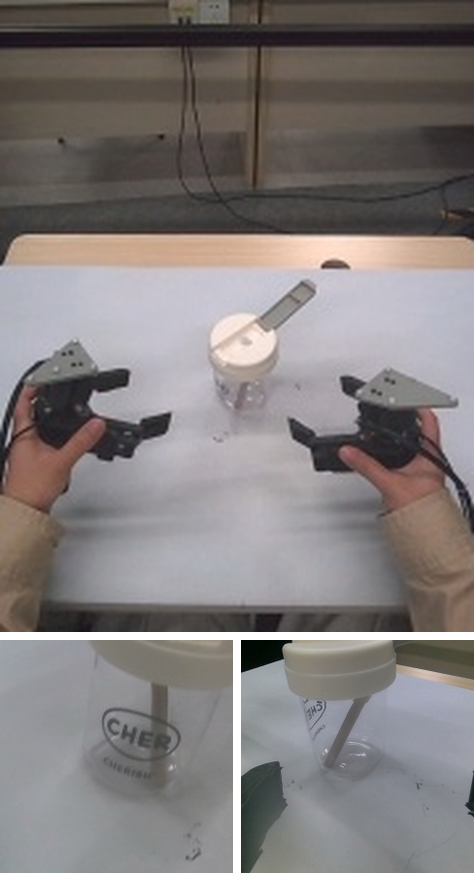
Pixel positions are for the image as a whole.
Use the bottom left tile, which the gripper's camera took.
Input: Work out how far the cup @ (156, 707) is from the camera's viewpoint.
Output: about 18.3 cm
Input: Can you tell how far the spot at (188, 739) is from the camera?
Output: about 20.3 cm
Input: Depth reading at the spot at (185, 728)?
Output: about 19.5 cm
Input: I'd like to know the distance between the spot at (89, 837) and the cup @ (156, 707).
Output: about 8.0 cm
